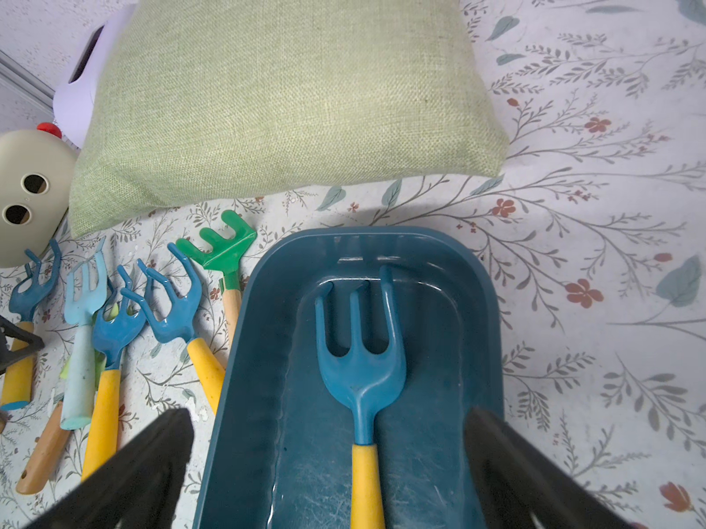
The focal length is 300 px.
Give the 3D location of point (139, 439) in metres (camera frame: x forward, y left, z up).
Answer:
(0.072, 0.055, -0.042)

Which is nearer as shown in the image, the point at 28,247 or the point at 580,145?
the point at 580,145

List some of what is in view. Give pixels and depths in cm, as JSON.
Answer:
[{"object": "storage box", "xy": [255, 321], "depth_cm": 21.6}, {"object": "green cushion", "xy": [273, 91], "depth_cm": 20.2}]

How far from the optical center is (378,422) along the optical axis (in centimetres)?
21.8

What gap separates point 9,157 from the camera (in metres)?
0.375

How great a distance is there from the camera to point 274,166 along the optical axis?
0.226 meters

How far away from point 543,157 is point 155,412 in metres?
0.414

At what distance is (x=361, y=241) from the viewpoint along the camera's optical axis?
0.205 meters

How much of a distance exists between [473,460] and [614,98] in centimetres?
28.6

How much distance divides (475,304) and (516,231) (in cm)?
8.2

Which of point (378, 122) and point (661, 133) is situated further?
point (661, 133)

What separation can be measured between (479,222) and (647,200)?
0.338 feet

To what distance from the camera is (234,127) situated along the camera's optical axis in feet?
0.706

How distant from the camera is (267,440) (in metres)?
0.226

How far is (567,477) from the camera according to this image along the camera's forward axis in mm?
71

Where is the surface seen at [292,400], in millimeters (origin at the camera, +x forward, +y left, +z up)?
(240, 51, -103)

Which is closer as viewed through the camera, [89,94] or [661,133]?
[661,133]

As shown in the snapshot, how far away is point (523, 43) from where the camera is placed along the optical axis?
0.944ft
